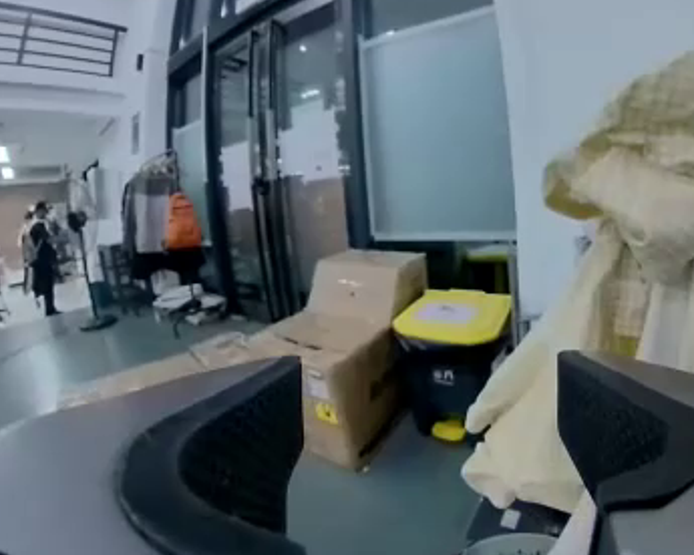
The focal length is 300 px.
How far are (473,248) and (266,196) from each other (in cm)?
148.3

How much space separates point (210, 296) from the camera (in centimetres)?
282.0

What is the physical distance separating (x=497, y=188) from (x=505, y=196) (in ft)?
0.187

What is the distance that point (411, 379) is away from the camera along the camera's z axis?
1.146 meters

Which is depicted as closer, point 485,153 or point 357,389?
point 357,389

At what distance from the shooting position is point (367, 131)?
163.9 centimetres

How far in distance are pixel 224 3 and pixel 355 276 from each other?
2.945 meters

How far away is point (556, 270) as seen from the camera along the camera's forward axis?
38.37 inches

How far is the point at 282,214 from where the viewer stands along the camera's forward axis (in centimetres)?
218.6

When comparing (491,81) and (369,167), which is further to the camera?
(369,167)

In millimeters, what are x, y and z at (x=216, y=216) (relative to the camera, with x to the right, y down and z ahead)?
(-1138, -490, 2618)

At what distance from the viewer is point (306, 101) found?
181.8 cm

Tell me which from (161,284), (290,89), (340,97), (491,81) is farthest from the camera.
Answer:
(161,284)

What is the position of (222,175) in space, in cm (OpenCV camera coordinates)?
(-108.7, -81.6, 252.0)

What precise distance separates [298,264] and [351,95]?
1210 mm

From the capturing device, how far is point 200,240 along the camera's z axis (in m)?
2.431

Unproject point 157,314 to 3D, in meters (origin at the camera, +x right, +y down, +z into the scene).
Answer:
(-1.769, 0.392, 2.842)

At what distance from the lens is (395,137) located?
1552 millimetres

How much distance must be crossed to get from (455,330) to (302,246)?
1436 millimetres

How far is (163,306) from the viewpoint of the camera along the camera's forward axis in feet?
8.839

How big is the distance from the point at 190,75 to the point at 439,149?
2833mm

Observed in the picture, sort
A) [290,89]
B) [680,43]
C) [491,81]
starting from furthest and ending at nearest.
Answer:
1. [290,89]
2. [491,81]
3. [680,43]

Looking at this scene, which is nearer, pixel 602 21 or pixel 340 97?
pixel 602 21
